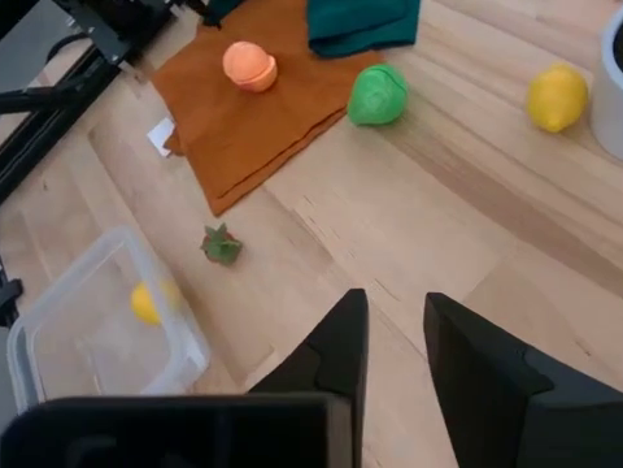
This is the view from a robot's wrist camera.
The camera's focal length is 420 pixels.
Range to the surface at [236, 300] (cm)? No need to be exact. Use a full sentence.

From the viewpoint of this photo, the surface at [236, 300] is 41 centimeters away.

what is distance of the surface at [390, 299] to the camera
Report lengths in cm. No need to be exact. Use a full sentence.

Measured from the camera, the surface at [390, 299] is 34 centimeters away.

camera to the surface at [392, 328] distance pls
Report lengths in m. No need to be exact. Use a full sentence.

The range from the camera to the surface at [392, 328] is 0.33 meters.

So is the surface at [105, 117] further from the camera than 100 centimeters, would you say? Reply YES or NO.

NO

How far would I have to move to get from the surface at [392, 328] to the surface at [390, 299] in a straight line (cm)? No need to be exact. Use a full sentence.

Between the surface at [392, 328] and the surface at [390, 299], the distance is 2 centimeters.

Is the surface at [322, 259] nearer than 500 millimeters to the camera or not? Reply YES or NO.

YES

